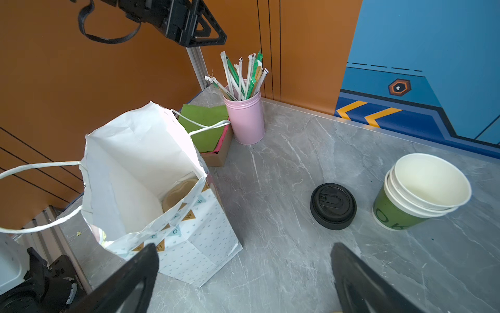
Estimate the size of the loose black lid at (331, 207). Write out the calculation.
Physical size ≈ 9.1 cm
Edge pixels: (323, 226), (342, 186)
Size in pixels = √((342 - 323)² + (226 - 186)²) = 44 px
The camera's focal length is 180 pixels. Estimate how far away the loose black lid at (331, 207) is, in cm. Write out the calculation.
Depth = focal length · physical size / size in pixels = 180 · 9.1 / 44 = 37.2 cm
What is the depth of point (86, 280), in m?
0.41
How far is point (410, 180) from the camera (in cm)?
27.6
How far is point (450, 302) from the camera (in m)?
0.28
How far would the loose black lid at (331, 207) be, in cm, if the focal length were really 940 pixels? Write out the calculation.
Depth = focal length · physical size / size in pixels = 940 · 9.1 / 44 = 194.4 cm
